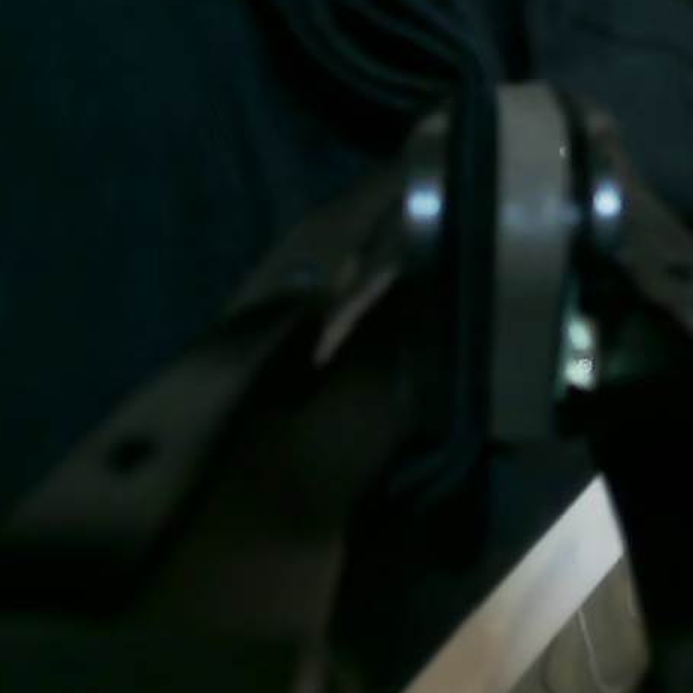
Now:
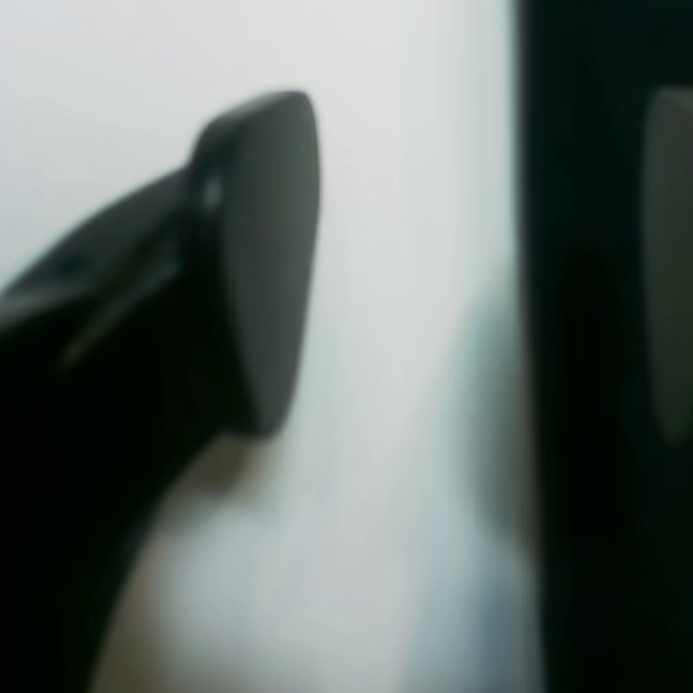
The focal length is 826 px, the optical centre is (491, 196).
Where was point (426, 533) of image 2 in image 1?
out of view
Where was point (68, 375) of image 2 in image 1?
on the gripper
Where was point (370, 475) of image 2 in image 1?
out of view
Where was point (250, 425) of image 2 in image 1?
on the gripper
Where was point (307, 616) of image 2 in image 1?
out of view
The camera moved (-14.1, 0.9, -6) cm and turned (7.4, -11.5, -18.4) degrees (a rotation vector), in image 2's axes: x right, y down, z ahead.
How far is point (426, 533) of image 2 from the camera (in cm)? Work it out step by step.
In image 1: out of view, so can't triangulate
Depth by eye ≈ 14.5 cm
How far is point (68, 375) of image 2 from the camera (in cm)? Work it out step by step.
In image 1: it moves with the camera, so can't triangulate
Depth by eye ≈ 6.8 cm
